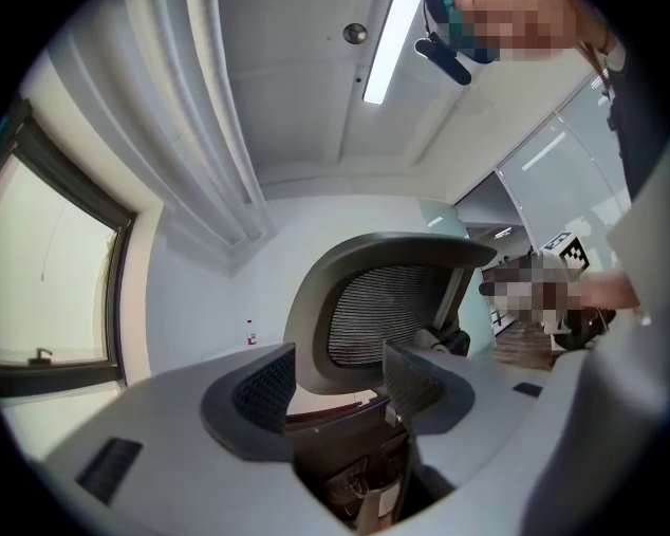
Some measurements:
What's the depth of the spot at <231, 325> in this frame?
approx. 1.37m
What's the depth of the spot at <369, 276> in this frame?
approx. 0.14m
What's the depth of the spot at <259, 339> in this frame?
approx. 1.42m
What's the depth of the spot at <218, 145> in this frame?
approx. 0.64m
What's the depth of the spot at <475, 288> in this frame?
approx. 1.80m
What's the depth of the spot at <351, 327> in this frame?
approx. 0.15m
